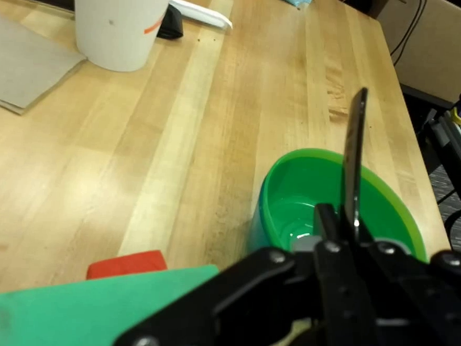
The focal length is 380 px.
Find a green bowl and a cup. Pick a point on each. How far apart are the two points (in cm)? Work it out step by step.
Green bowl: at (302, 181), depth ≈ 29.0 cm
Cup: at (118, 24), depth ≈ 29.1 cm
Difference in the image plane ≈ 18.3 cm
Depth difference = 29.1 - 29.0 = 0.1 cm
Distance = √(difference in the image plane² + depth difference²) = √(18.3² + 0.1²) = 18.3 cm
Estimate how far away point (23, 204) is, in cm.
23.2
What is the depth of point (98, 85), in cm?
31.5
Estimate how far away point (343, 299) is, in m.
0.093
